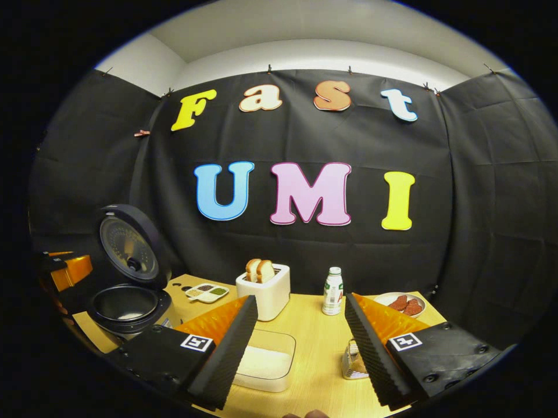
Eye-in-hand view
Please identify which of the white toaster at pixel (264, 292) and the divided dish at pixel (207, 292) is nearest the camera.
The white toaster is the nearer one.
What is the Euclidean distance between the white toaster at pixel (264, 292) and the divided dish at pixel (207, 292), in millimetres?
~317 millimeters
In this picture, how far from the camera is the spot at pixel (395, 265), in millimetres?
703 millimeters or so.
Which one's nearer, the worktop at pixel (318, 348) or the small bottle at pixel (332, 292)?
The worktop is closer.
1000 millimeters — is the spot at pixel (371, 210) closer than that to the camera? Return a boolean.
True
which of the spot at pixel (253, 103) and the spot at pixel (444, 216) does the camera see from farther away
It would be the spot at pixel (253, 103).
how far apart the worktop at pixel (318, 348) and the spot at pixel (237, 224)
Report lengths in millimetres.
Somewhere around 660 millimeters.
